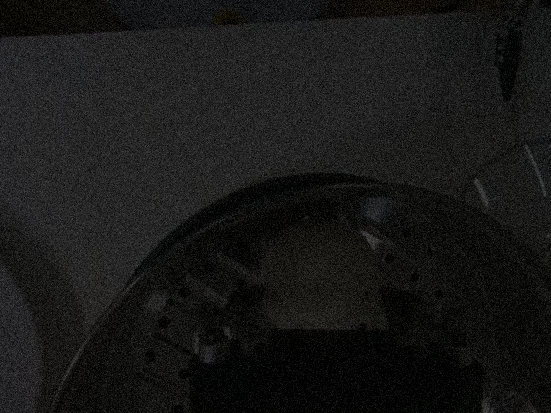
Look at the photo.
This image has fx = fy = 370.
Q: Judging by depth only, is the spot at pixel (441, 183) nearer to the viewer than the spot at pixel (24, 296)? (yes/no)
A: No
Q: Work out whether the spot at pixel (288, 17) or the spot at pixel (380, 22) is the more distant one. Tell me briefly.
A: The spot at pixel (288, 17), by depth.
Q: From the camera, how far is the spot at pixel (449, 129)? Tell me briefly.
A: Somewhere near 40.1 cm.
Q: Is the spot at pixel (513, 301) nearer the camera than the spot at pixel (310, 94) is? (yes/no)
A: Yes
